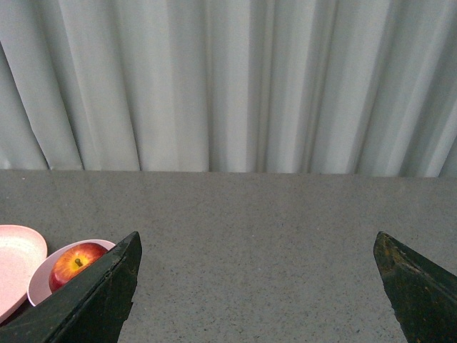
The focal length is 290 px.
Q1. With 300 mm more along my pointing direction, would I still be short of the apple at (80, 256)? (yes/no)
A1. no

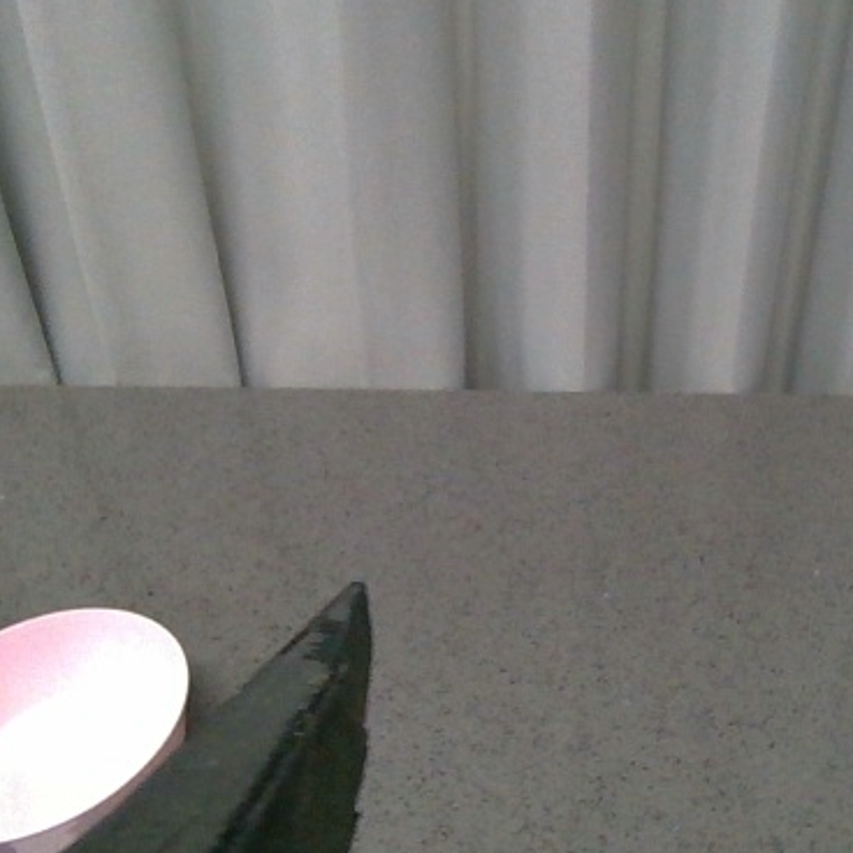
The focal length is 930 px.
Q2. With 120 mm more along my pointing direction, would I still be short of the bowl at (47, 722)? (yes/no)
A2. yes

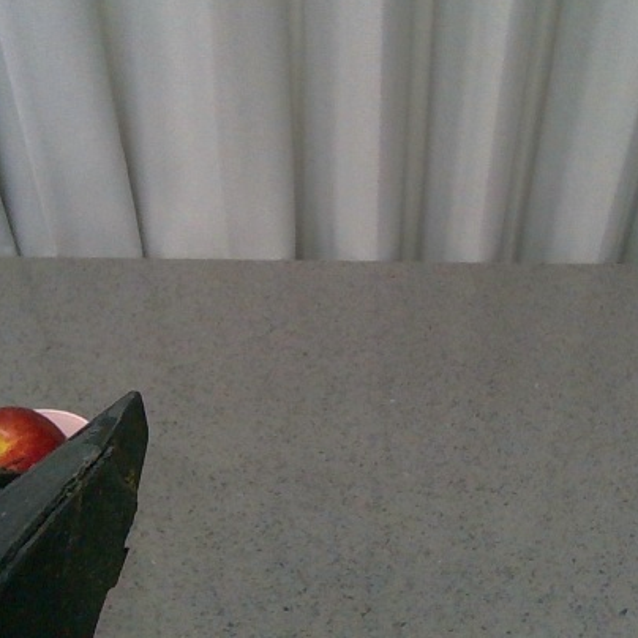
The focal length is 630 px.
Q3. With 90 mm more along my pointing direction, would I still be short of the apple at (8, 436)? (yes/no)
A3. yes

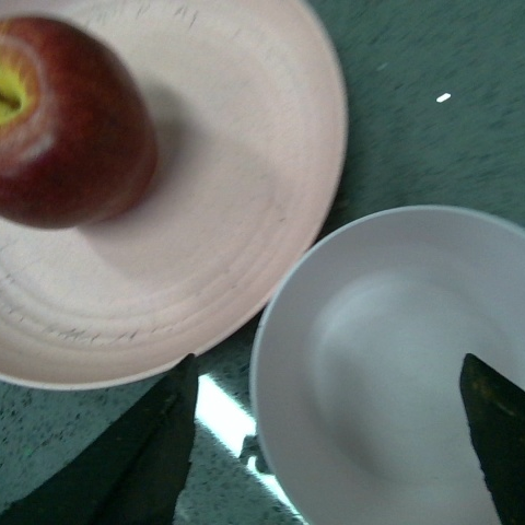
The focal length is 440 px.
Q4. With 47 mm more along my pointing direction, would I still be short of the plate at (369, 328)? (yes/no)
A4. yes

